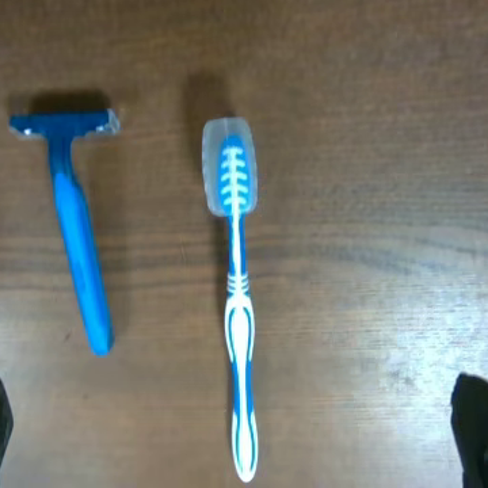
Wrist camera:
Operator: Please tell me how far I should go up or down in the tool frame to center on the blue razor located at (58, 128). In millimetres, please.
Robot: 40 millimetres up
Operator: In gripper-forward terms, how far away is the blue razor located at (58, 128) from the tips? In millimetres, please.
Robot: approximately 104 millimetres
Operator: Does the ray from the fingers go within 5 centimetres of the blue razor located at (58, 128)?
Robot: no
